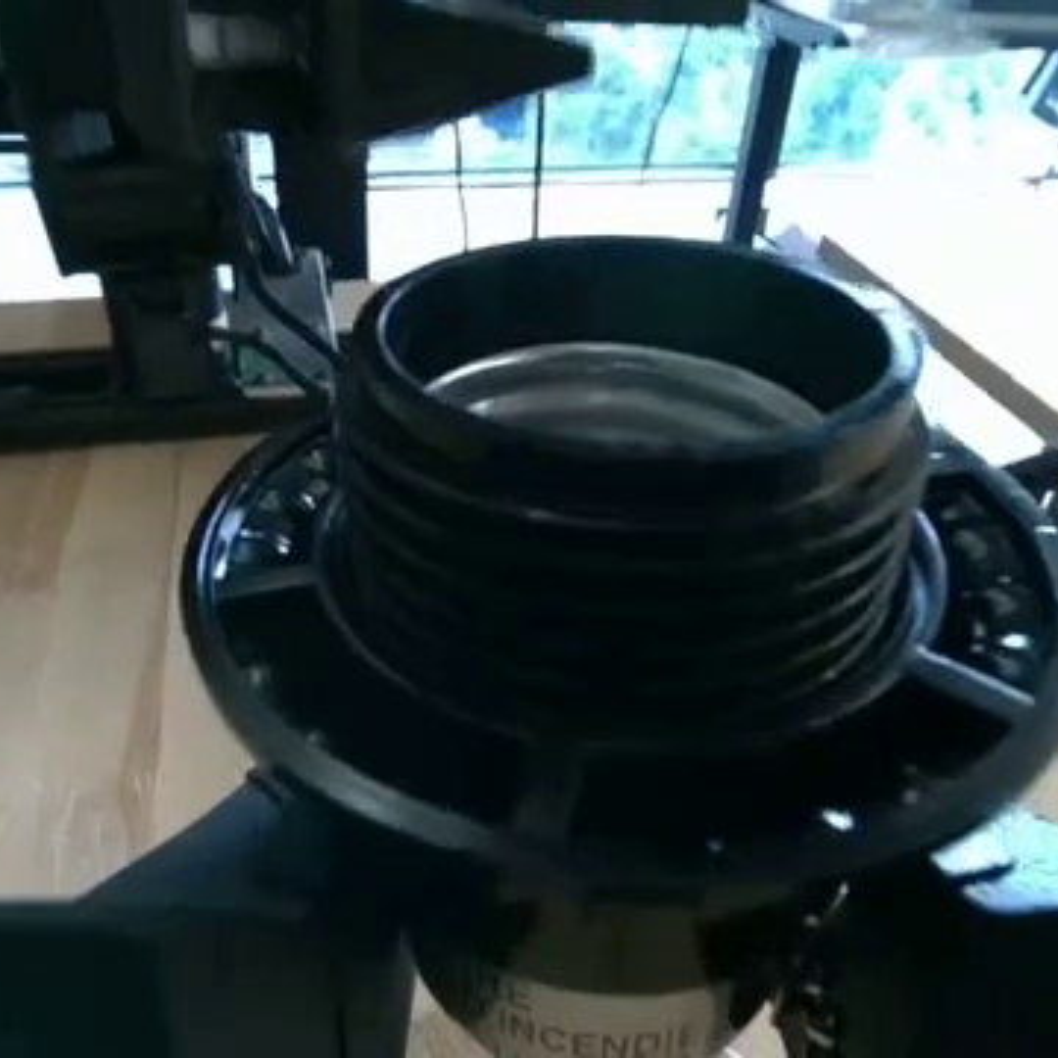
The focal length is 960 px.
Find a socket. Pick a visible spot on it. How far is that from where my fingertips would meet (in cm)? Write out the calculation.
Where the fingertips would meet: at (579, 695), depth ≈ 10.9 cm
Socket: at (624, 483), depth ≈ 6.1 cm
Forward = object depth - fingertip depth = 6.1 - 10.9 = -4.8 cm
Right of the fingertips ≈ -0.2 cm
Down from the fingertips ≈ -2.2 cm
Straight-line distance = sqrt(forward^2 + right^2 + down^2) = sqrt((-4.8)^2 + (-0.2)^2 + (-2.2)^2) = 5.3 cm
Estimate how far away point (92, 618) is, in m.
0.366
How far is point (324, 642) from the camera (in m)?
0.074
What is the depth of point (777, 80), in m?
2.034
